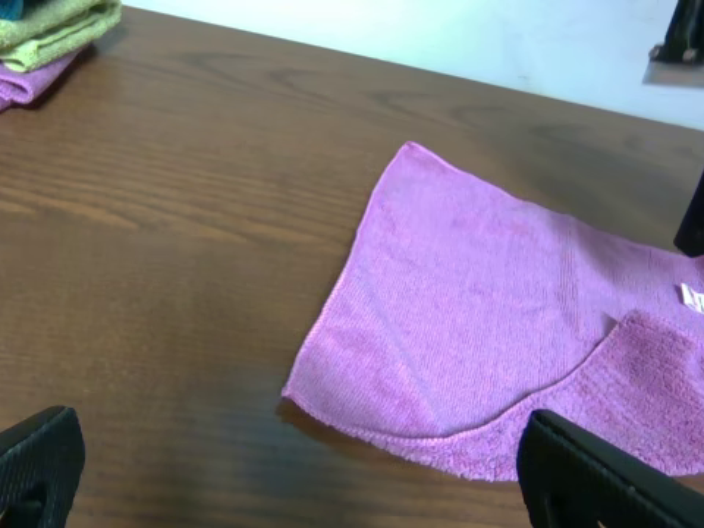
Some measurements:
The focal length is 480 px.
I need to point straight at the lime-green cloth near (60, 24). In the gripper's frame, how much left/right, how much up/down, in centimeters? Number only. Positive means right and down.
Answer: (-19.4, -7.9)
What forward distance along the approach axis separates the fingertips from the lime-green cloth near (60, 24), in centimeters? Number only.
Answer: 36.2
